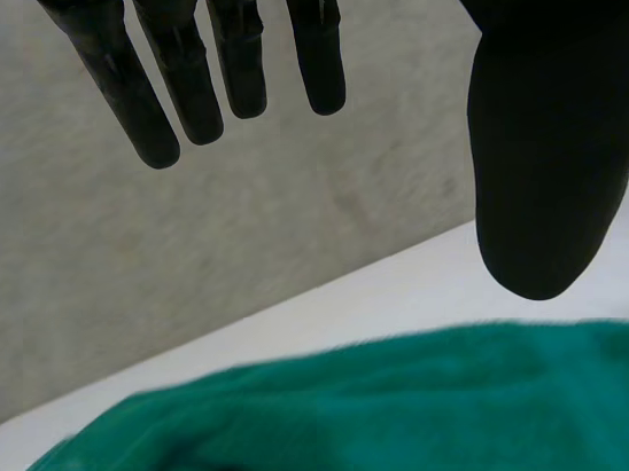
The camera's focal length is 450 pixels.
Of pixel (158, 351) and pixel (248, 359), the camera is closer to pixel (248, 359).
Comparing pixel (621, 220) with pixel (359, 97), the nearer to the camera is pixel (621, 220).
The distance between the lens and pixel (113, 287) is 622 mm.
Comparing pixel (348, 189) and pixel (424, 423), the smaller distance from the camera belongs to pixel (424, 423).
